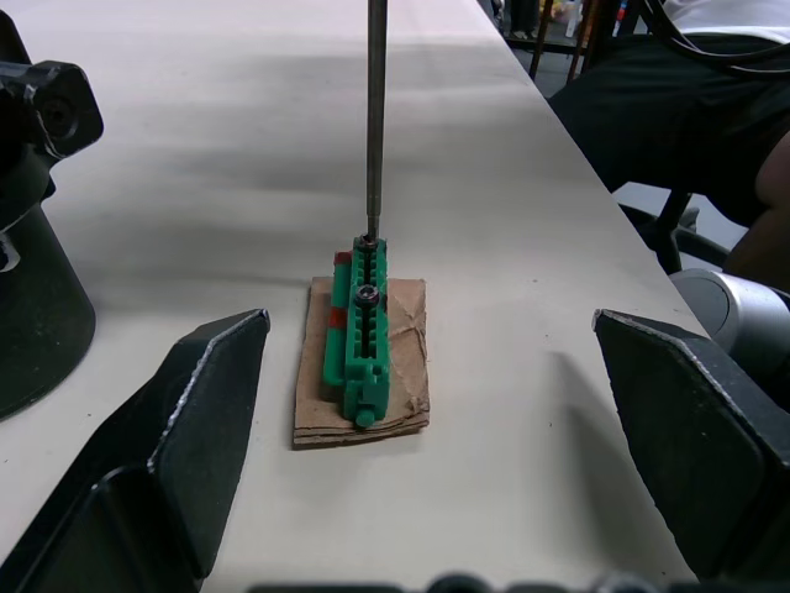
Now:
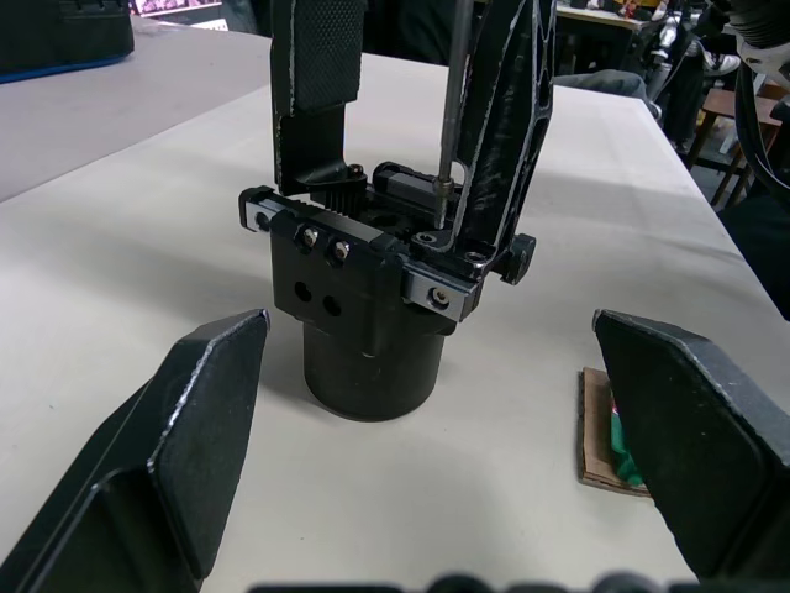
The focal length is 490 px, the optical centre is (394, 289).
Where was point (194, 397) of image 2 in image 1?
on the gripper
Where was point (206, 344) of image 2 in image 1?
on the gripper
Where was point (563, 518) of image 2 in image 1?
[276, 501]
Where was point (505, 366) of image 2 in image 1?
[229, 296]
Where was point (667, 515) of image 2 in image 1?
on the gripper
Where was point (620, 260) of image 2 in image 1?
[408, 133]
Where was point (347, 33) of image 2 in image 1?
out of view
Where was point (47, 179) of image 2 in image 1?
out of view
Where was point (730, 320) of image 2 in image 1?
[531, 176]
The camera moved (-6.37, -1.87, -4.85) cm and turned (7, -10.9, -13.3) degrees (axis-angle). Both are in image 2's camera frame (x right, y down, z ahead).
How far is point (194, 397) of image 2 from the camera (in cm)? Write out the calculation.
Same point in image 1: it moves with the camera, so can't triangulate
Depth ~ 6.7 cm
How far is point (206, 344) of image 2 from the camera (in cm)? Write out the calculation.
Same point in image 1: it moves with the camera, so can't triangulate
Depth ~ 7.6 cm
